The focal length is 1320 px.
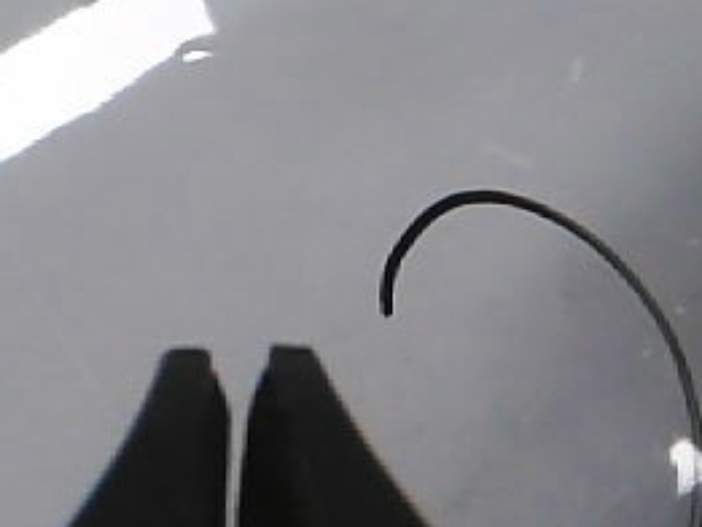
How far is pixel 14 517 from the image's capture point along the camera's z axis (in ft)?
0.791

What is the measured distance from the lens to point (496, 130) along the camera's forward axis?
0.305m

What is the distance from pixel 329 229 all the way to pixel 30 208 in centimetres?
6.3

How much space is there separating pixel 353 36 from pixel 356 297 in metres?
0.064

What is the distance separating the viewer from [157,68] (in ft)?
0.936

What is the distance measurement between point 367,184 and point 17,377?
86 mm

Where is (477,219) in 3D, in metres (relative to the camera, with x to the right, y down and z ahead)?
(0.028, -0.010, 0.295)

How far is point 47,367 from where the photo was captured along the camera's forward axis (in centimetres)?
25.3

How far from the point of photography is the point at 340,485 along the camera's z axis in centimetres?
9.2

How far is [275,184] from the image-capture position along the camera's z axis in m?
0.283

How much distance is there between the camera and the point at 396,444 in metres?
0.269

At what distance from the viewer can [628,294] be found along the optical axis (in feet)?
0.981

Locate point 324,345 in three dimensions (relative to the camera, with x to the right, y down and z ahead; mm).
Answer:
(-6, 16, 272)

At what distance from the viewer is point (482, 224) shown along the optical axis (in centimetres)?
29.5

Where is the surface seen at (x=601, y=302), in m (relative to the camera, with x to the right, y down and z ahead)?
(0.053, 0.008, 0.296)

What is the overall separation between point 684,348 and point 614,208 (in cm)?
3.3
